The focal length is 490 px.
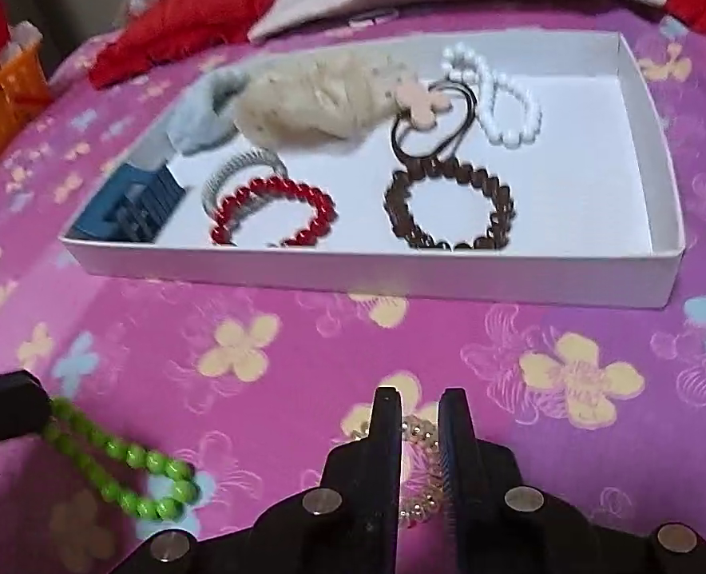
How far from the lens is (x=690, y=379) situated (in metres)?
0.146

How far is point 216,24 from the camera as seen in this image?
545mm

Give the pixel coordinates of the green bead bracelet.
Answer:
[116, 460]

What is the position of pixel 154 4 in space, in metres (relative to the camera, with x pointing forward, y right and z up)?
(0.609, -0.310, 0.417)

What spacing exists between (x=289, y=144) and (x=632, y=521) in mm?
280

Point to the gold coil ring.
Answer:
(417,471)

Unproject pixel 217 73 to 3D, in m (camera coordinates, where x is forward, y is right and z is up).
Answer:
(0.343, -0.107, 0.161)

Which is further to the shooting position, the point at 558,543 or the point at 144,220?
the point at 144,220

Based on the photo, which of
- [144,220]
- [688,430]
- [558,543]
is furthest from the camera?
[144,220]

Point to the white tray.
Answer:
(371, 272)

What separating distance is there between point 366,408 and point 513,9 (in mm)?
417

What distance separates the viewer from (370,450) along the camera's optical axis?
0.095 metres

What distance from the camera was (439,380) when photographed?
0.593 ft

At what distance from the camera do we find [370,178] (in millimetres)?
272

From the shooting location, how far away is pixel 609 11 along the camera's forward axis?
1.155 ft

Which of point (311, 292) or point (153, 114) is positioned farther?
point (153, 114)

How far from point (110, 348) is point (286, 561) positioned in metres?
0.216

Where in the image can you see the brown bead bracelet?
[451, 209]

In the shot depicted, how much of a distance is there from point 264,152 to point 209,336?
14.2cm

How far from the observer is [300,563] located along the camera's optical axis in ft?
0.219

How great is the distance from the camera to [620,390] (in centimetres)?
15.4
